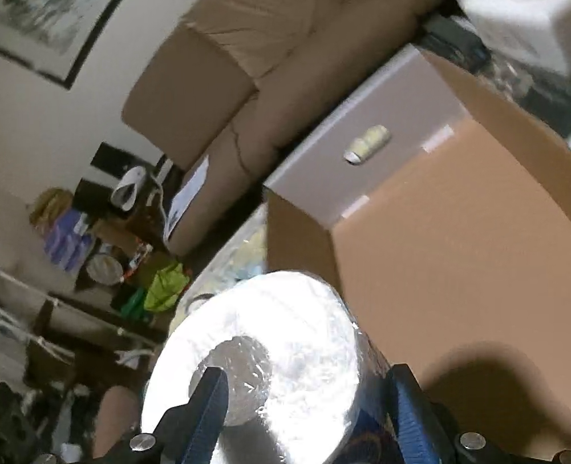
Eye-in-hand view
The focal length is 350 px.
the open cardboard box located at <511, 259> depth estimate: 9.8 inches.
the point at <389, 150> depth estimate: 15.9 inches.
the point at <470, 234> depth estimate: 11.6 inches.
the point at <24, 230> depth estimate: 72.2 inches.
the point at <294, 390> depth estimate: 4.1 inches.
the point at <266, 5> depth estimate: 49.1 inches.
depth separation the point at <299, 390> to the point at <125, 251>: 70.8 inches.
